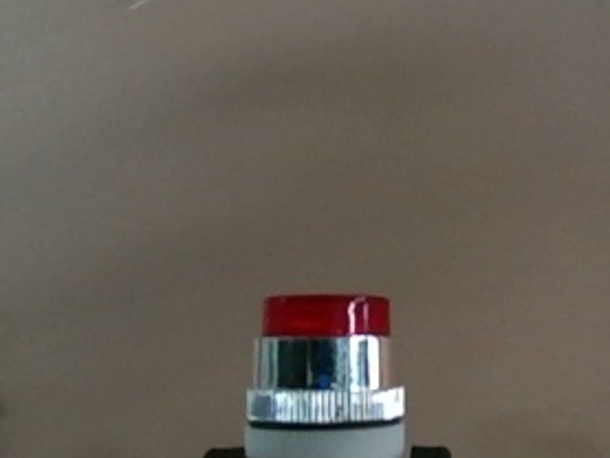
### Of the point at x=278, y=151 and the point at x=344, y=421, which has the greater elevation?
the point at x=344, y=421

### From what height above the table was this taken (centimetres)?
39.1 centimeters

